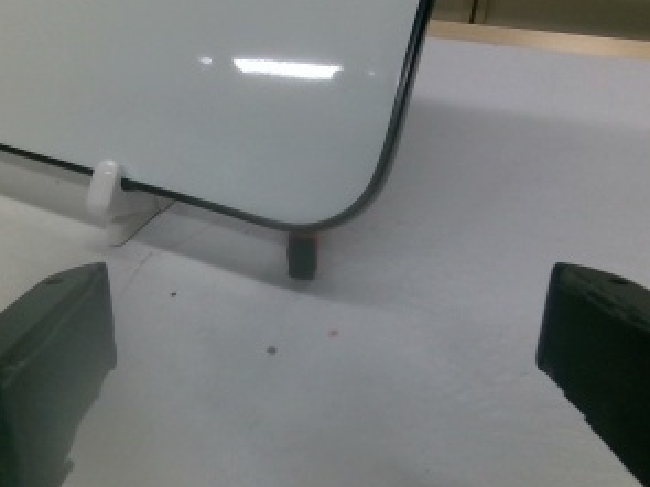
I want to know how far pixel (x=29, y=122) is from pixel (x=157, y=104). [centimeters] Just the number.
6.9
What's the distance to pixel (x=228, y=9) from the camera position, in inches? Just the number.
6.6
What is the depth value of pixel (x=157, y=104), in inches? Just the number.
7.0
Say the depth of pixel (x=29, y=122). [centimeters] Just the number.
19.9
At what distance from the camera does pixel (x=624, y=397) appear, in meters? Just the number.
0.079
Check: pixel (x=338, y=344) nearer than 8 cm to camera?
no
